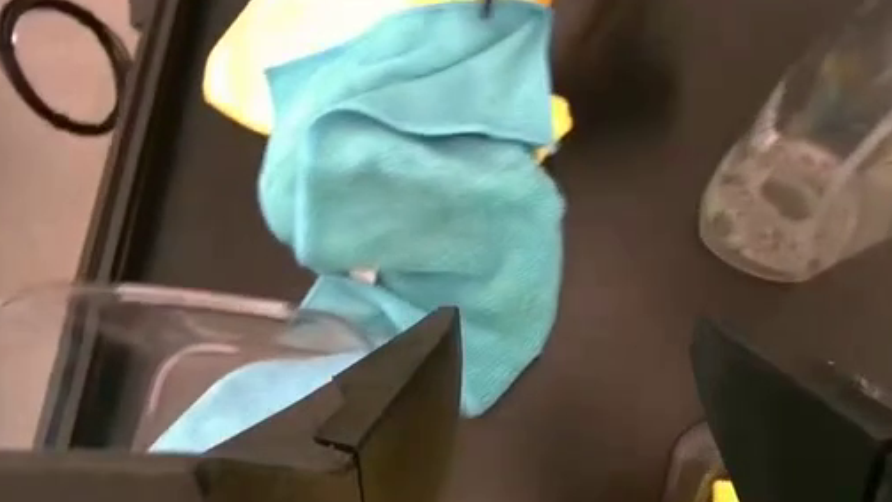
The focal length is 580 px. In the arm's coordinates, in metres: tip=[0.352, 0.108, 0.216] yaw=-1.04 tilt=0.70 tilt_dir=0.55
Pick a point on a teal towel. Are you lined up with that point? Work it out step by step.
Teal towel: pixel (224, 407)
Spot straight below the gripper: (554, 414)
Offset right in the image ≈ -0.125 m
Offset up in the image ≈ -0.004 m
Image right, in the arm's axes = (cos(yaw), sin(yaw)) = (cos(-1.04), sin(-1.04)) = (0.506, -0.862)
Image up, in the arm's axes = (-sin(yaw), cos(yaw)) = (0.862, 0.506)
Move = offset right × image right + offset up × image up = -0.125 × (0.506, -0.862) + (-0.004) × (0.862, 0.506) = (-0.067, 0.106) m
Target = tip + move = (0.352, 0.108) + (-0.067, 0.106) = (0.285, 0.214) m
Distance to move = √((-0.067)² + 0.106²) = 0.125 m
Lined up (within 0.02 m)? 0.125 ≥ 0.02, so no
